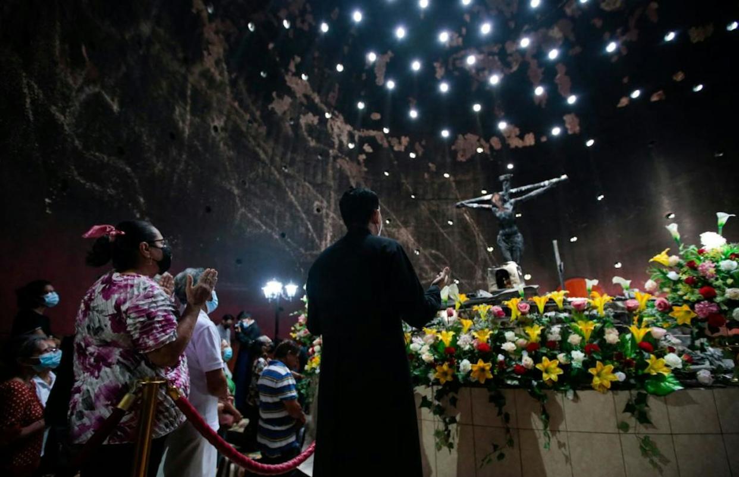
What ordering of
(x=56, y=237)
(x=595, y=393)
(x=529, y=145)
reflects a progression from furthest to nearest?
(x=529, y=145), (x=56, y=237), (x=595, y=393)

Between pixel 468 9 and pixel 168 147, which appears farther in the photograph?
pixel 468 9

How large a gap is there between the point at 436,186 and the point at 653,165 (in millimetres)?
5421

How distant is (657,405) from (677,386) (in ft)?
0.54

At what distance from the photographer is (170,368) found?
4.74ft

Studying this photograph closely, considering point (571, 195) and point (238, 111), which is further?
point (571, 195)

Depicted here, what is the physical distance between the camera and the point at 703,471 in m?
2.05

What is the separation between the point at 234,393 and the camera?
4805mm

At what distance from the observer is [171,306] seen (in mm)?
1389

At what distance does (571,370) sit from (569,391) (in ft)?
0.45

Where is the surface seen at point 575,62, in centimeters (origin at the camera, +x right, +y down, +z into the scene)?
(561, -481, 959)

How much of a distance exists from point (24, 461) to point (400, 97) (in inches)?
433

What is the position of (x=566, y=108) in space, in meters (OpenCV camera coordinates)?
(5.59, -3.69, 10.00)

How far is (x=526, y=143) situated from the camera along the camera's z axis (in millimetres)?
10758

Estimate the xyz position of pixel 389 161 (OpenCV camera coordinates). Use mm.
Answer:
(614, -2364, 10828)

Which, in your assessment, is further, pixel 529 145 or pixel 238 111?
pixel 529 145

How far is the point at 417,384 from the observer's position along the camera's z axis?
9.71 ft

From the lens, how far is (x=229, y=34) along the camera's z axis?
7.29 meters

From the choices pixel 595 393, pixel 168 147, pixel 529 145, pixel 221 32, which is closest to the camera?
pixel 595 393

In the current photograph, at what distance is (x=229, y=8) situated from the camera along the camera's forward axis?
7289mm

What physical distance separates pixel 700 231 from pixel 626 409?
7621 mm

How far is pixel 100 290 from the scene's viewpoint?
1.37 meters

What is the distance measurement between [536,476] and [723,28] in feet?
33.8
